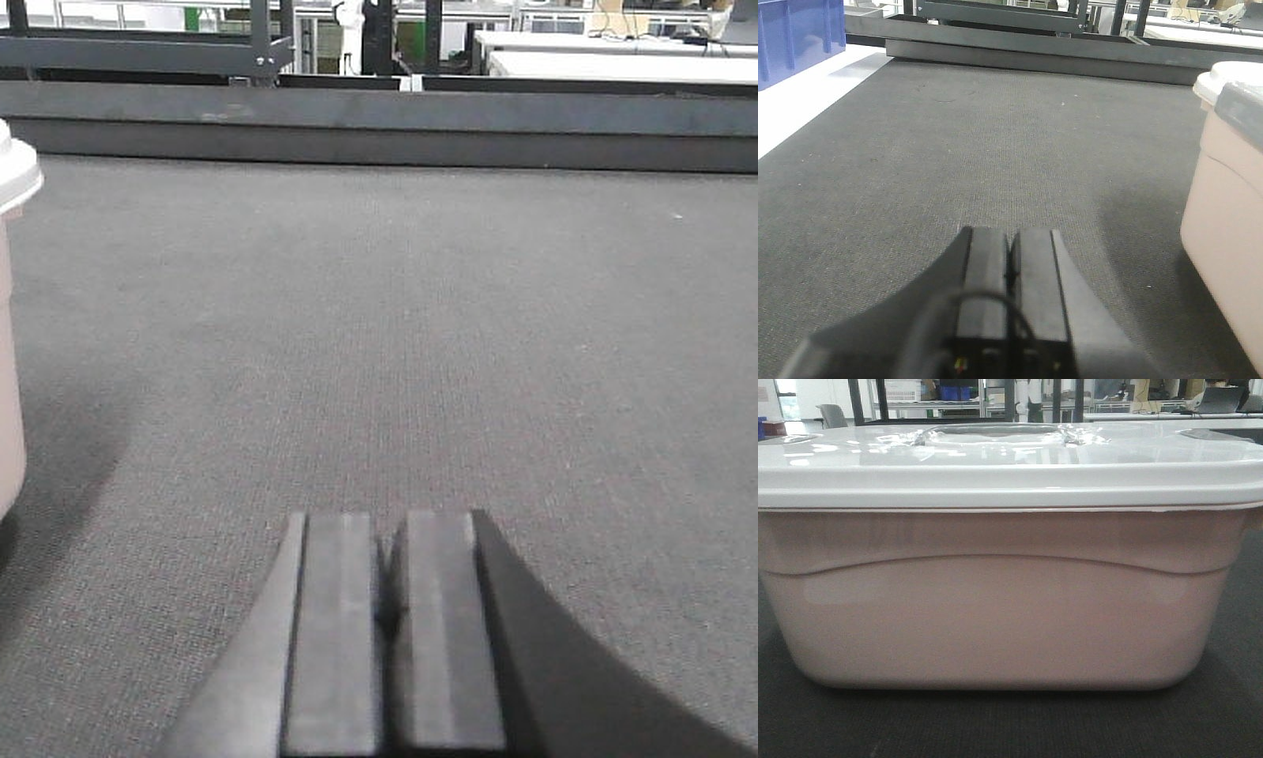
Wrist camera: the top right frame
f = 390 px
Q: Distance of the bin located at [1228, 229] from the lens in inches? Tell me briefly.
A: It's 10.3 inches away.
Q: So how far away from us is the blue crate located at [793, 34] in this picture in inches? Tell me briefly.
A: Maybe 27.5 inches.
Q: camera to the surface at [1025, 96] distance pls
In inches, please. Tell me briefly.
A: The camera is 28.8 inches from the surface at [1025, 96].
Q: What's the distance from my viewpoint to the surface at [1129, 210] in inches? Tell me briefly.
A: 16.1 inches from the camera.
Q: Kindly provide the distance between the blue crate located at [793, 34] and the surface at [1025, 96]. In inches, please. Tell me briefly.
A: My estimate is 17.5 inches.
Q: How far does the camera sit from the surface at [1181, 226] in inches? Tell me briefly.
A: I'd estimate 13.5 inches.
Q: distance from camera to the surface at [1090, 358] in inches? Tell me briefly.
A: It's about 2.6 inches away.
